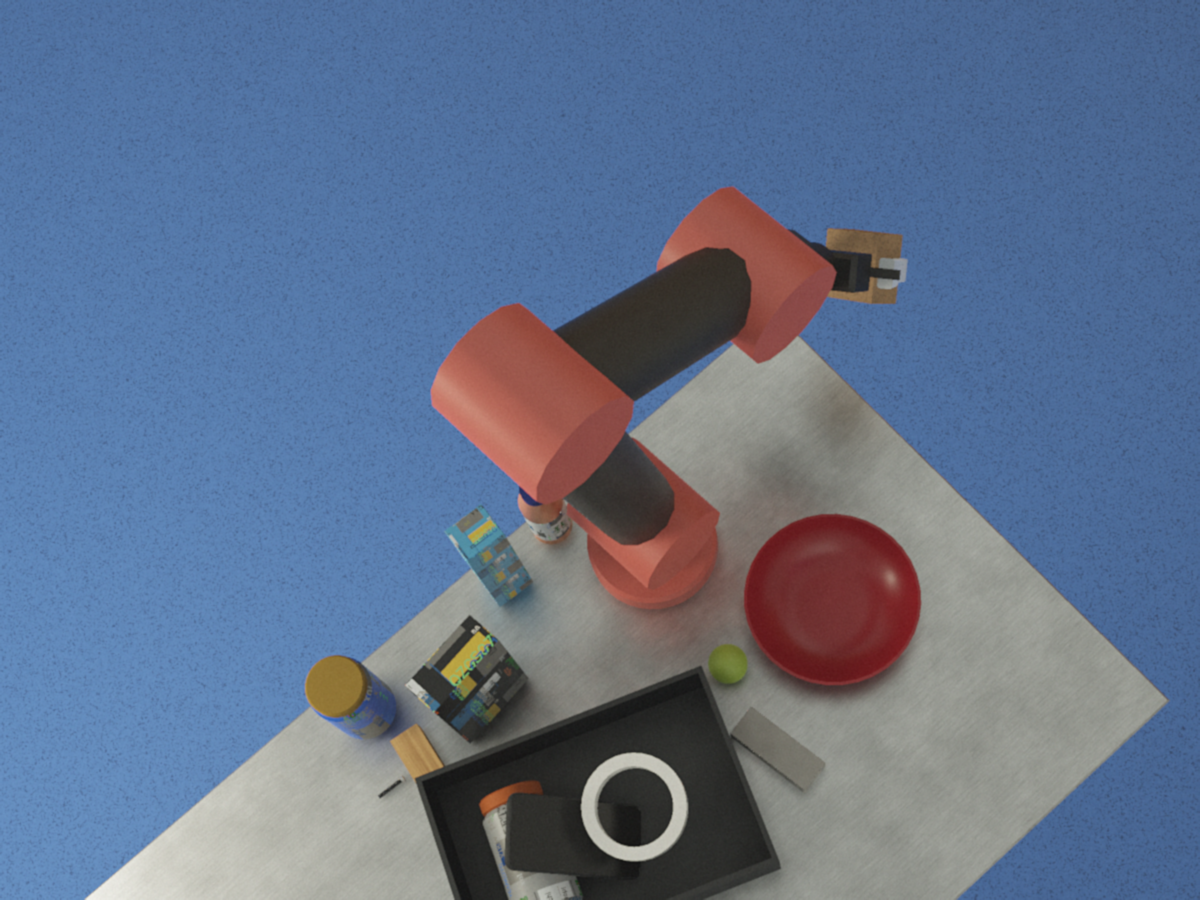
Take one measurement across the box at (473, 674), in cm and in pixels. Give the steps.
Physical size ≈ 9.0 cm
Edges: (437, 715), (501, 643)
Size in the image = √((501 - 437)² + (715 - 643)²) = 96 px
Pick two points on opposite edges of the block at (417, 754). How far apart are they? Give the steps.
Physical size ≈ 4.7 cm
Edges: (404, 732), (428, 771)
Size in the image = √((428 - 404)² + (771 - 732)²) = 46 px
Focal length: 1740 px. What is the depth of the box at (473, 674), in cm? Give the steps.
Depth = focal length × physical size / size in the image = 1740 × 9.0 / 96 = 163.1 cm
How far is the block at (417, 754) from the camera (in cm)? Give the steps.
Depth = focal length × physical size / size in the image = 1740 × 4.7 / 46 = 177.8 cm
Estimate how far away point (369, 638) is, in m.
2.61
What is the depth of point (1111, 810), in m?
2.41
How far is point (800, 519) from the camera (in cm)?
176.4
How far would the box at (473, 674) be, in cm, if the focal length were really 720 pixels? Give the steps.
Depth = focal length × physical size / size in the image = 720 × 9.0 / 96 = 67.5 cm
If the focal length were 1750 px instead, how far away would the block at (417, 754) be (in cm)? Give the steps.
Depth = focal length × physical size / size in the image = 1750 × 4.7 / 46 = 178.8 cm
